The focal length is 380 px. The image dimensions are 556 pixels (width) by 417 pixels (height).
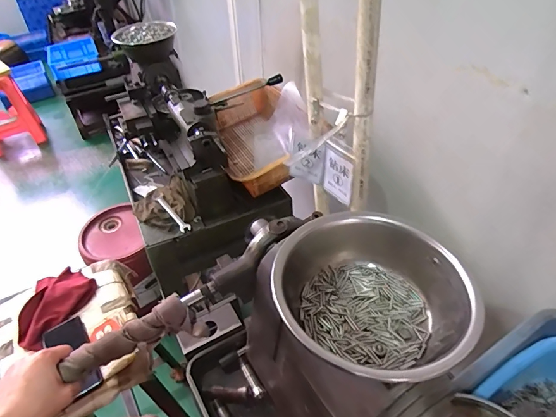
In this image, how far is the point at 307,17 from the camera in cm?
52.1

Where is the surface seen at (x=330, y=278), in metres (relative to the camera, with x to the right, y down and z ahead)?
(0.058, 0.078, 0.433)

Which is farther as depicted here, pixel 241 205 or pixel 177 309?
pixel 241 205

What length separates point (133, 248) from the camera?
128.3 cm

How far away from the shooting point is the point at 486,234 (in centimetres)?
82.1

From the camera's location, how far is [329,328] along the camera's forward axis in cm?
38.4

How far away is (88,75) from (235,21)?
1433mm

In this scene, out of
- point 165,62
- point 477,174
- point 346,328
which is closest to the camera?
point 346,328

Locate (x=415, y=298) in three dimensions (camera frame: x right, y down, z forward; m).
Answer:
(0.143, 0.095, 0.413)

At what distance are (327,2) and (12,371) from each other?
33.17 inches

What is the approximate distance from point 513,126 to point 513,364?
1.304ft

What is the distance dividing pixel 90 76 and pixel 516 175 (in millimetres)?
2566

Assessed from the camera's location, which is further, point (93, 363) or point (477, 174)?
point (477, 174)

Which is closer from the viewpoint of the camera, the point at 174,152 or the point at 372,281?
the point at 372,281

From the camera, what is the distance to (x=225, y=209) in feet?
2.987

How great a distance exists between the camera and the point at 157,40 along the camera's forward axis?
94.7cm

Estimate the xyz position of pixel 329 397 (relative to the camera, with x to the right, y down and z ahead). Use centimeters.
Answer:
(5.6, 21.1, 43.0)

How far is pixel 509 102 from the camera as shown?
68.0 centimetres

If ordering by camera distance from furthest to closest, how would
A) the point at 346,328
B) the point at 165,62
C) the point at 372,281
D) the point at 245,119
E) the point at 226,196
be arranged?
the point at 245,119
the point at 165,62
the point at 226,196
the point at 372,281
the point at 346,328

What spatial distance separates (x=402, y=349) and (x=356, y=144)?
11.76 inches

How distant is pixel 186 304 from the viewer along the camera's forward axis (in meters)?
0.480

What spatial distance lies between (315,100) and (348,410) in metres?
0.418

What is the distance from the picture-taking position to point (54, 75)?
239.6cm
